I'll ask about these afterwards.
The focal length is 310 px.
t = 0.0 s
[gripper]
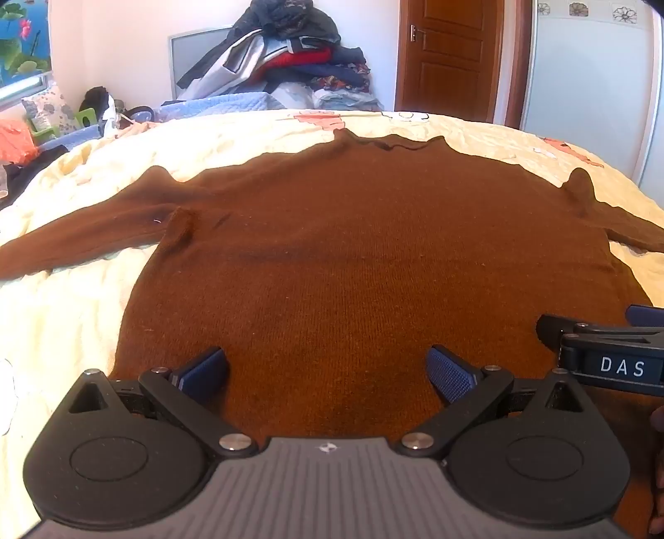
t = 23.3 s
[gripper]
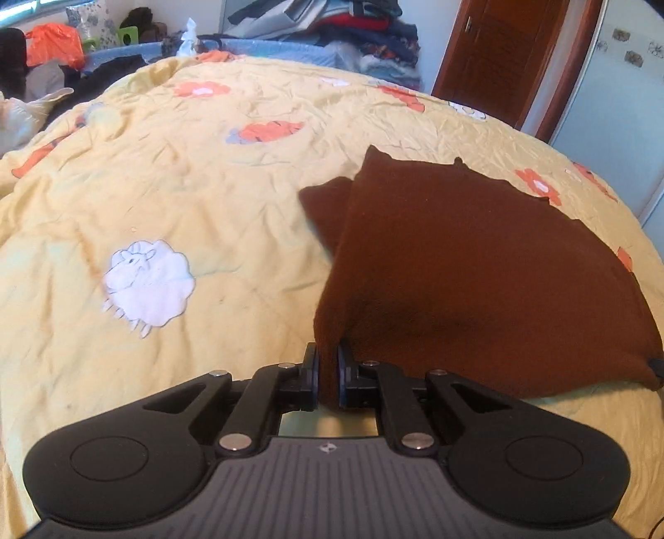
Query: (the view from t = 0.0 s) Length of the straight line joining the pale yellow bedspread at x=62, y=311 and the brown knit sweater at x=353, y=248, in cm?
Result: Roughly 21.5 centimetres
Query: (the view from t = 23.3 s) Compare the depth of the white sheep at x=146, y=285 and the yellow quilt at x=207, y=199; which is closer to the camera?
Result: The white sheep
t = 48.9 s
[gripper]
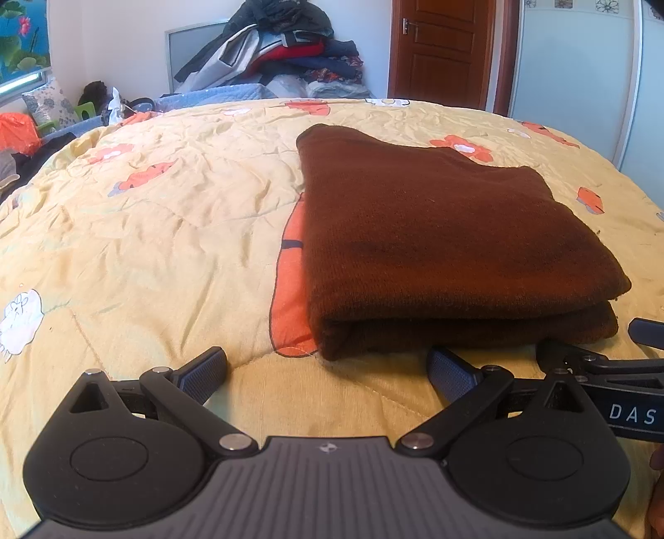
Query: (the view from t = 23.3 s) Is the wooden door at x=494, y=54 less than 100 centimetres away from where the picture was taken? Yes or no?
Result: No
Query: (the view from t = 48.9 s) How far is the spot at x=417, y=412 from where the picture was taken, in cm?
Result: Roughly 12.8 centimetres
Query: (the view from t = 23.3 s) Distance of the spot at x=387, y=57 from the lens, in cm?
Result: Roughly 163.8 centimetres
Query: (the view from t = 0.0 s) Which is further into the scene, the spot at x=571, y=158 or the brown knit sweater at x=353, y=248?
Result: The spot at x=571, y=158
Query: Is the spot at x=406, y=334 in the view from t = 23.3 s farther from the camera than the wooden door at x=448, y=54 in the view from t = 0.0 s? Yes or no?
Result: No
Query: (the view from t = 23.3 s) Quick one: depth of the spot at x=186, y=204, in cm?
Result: Roughly 21.9 centimetres
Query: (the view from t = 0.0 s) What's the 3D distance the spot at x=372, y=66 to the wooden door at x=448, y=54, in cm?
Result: Roughly 67.2 centimetres
